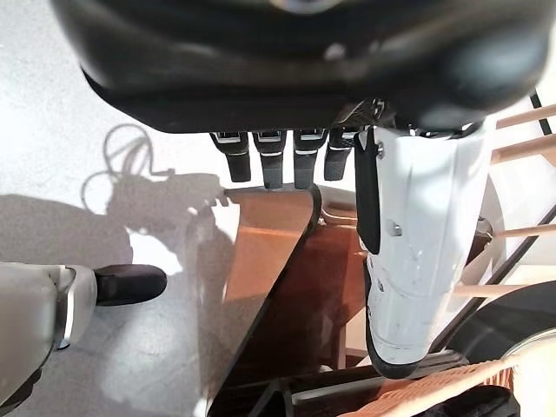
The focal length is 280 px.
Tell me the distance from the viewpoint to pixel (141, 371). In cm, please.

45.1 centimetres

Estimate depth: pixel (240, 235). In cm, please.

57.1 centimetres

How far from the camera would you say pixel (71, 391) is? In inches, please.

15.9 inches

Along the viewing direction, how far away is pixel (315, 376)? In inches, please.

10.8 inches

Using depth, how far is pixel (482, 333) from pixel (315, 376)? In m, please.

0.344 metres

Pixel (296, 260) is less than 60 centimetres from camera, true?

yes

